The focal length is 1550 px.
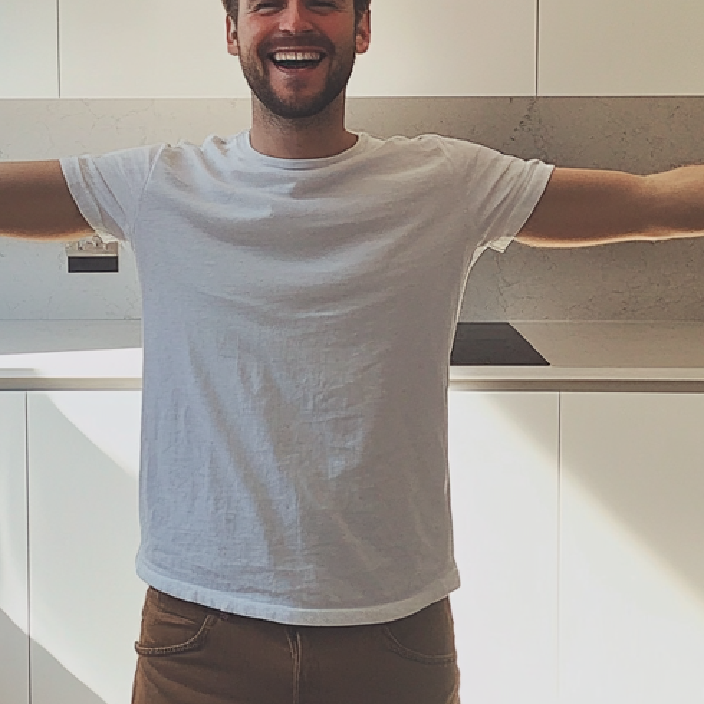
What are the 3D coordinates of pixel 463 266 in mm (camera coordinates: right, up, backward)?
(134, 104, -1872)

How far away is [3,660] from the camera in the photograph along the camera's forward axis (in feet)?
11.5

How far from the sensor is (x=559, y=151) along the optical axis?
13.4 feet

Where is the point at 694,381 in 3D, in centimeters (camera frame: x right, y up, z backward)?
(76, -6, -348)

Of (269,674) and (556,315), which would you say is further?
(556,315)

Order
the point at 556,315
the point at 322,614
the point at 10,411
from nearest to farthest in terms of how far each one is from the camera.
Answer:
1. the point at 322,614
2. the point at 10,411
3. the point at 556,315

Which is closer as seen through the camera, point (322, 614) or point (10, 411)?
point (322, 614)

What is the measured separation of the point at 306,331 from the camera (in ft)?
5.78

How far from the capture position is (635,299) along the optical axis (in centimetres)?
415

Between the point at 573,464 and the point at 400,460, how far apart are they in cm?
176

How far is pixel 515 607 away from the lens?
3.55 m

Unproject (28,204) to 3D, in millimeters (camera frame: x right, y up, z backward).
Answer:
(-403, 183, -1905)

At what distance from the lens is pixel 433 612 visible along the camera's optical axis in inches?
72.8

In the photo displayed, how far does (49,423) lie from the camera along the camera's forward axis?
345 centimetres

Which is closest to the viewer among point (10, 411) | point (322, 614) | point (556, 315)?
point (322, 614)

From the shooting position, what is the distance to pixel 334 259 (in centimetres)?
178

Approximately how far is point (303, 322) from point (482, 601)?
1914 millimetres

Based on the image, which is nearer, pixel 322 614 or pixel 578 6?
pixel 322 614

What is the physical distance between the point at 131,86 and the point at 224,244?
1986 mm

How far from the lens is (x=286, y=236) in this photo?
1.78m

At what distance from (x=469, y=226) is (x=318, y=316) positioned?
237 mm

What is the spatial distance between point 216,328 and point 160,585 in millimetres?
304

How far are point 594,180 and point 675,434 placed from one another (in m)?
1.64
